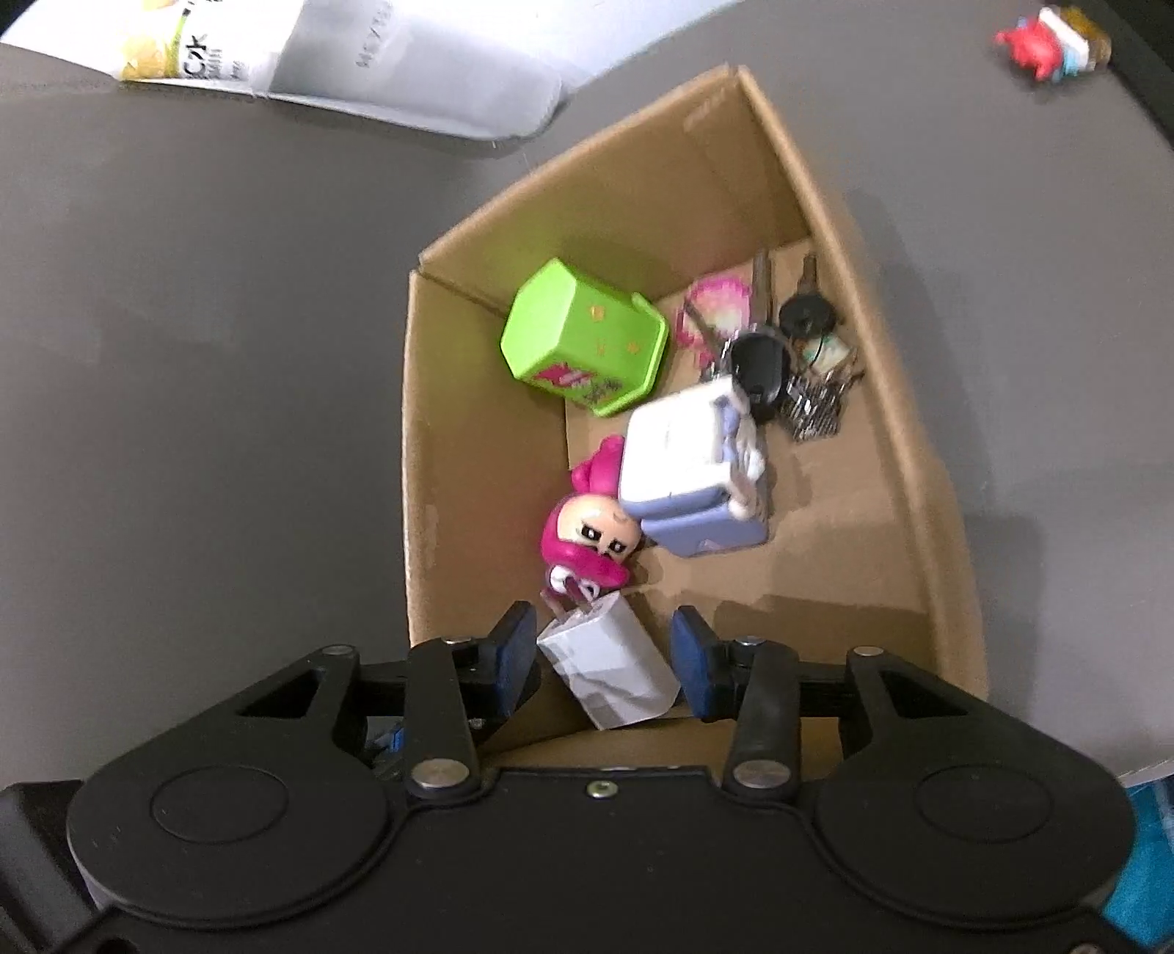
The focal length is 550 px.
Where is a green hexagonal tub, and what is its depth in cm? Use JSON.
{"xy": [582, 340], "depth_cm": 19.6}
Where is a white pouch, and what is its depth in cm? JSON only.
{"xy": [412, 66], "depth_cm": 22.9}
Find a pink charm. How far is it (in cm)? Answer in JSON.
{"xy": [715, 312], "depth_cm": 21.0}
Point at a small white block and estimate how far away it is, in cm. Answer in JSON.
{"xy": [608, 672], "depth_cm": 18.6}
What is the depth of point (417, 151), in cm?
28.9
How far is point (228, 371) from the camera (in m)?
0.200
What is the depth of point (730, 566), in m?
0.190
